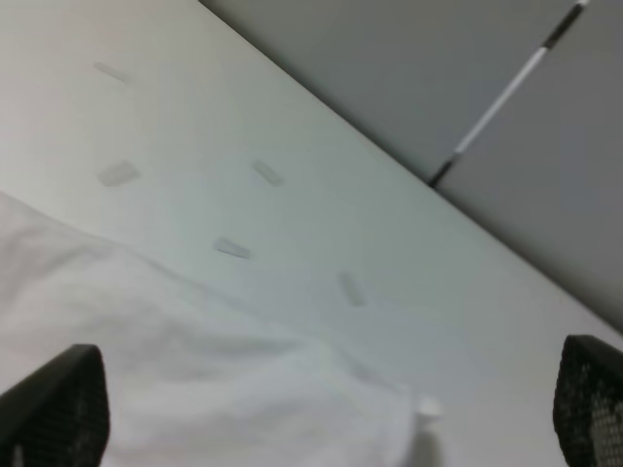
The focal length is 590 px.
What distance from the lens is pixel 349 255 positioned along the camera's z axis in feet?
1.76

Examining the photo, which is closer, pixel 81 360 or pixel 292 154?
pixel 81 360

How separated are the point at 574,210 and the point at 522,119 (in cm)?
11.3

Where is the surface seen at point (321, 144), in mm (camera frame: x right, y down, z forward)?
(8, -92, 604)

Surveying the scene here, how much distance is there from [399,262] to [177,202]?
0.21m

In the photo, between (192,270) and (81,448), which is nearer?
(81,448)

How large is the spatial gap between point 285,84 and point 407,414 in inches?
14.07

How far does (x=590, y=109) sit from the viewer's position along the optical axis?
53.5 centimetres

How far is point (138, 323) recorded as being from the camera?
0.40 m

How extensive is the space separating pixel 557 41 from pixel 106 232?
1.331ft

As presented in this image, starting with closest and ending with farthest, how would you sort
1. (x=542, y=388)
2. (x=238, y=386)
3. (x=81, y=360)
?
(x=81, y=360) < (x=238, y=386) < (x=542, y=388)

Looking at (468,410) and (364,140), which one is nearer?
(468,410)

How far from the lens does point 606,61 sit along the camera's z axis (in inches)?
19.85

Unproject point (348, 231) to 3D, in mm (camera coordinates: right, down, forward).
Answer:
(32, -3, 553)

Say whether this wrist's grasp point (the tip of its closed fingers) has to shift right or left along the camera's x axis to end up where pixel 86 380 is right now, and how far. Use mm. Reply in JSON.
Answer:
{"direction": "left", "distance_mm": 45}

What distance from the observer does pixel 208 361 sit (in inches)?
16.12

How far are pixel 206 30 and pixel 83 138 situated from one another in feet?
0.67

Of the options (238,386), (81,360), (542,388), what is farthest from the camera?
(542,388)

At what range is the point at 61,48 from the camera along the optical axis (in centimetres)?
54.0

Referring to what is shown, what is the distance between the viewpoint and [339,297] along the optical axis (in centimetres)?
50.9

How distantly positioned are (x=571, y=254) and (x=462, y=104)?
0.671 feet

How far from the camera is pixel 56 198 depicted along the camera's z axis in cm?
45.5

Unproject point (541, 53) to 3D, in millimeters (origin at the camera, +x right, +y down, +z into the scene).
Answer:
(200, -158, 525)

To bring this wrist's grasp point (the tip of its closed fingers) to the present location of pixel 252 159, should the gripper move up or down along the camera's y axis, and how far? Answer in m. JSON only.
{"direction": "up", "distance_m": 0.101}

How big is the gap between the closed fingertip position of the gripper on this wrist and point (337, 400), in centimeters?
34.5

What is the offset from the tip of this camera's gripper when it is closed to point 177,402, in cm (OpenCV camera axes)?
(-9.2, 8.1, 27.2)

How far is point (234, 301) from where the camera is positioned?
467 millimetres
